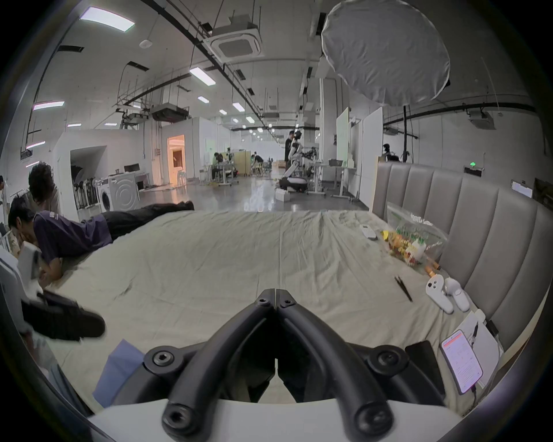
Q: how far away is the surface at (336,215) from the camera in this shot
(Unit: centimeters) No need to be exact. Digits only.
A: 93
Q: Looking at this photo, what's the depth of the surface at (222,235)? (Unit: centimeters) No need to be exact. Digits only.
A: 70
Q: Check: the surface at (271,181) nearer than 300 cm to camera?
A: no
Q: Camera-to-surface at (161,142) range? (Unit: centimeters) No need to be exact. Digits only.
A: 582
Q: Tell me how far into the scene the surface at (315,137) sits, measured from the camera. (Unit: centimeters) No need to be exact. Digits only.
A: 636
Q: What depth would a depth sensor at the camera report for the surface at (162,100)? (Unit: centimeters) No need to be exact. Digits only.
A: 454
